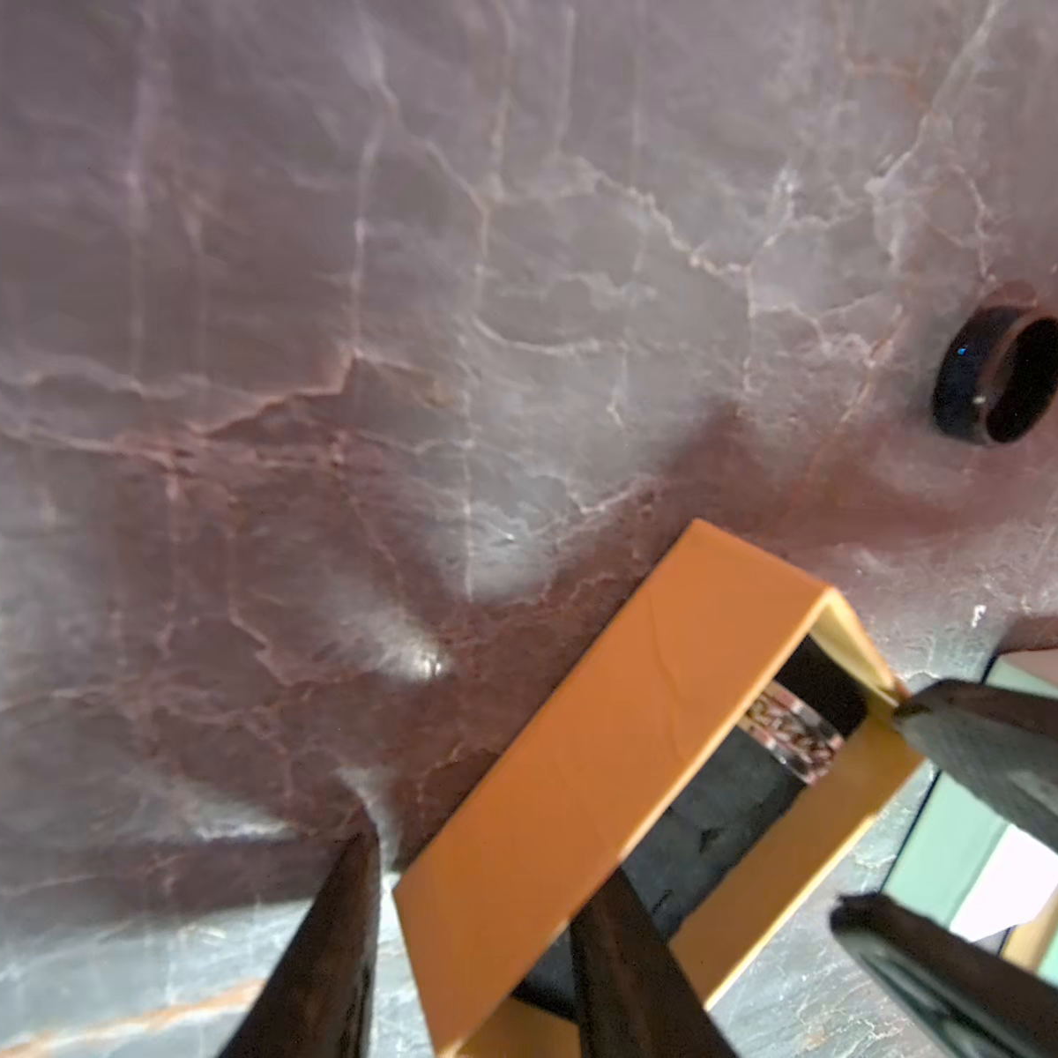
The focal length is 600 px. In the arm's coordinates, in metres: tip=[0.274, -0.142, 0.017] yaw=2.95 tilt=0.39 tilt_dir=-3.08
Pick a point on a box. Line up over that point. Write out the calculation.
Box: pixel (649, 703)
Spot straight below the gripper: (475, 861)
Error right in the image ≈ 0.022 m
Error up in the image ≈ 0.030 m
Image right, in the arm's axes = (cos(yaw), sin(yaw)) = (cos(2.95), sin(2.95)) = (-0.982, 0.190)
Image up, in the arm's axes = (-sin(yaw), cos(yaw)) = (-0.190, -0.982)
Move = error right × image right + error up × image up = 0.022 × (-0.982, 0.190) + 0.030 × (-0.190, -0.982) = (-0.027, -0.025) m
Target = tip + move = (0.274, -0.142) + (-0.027, -0.025) = (0.247, -0.167) m
Distance to move = √((-0.027)² + (-0.025)²) = 0.037 m
Lined up before the move (within 0.02 m)? 0.037 ≥ 0.02, so no
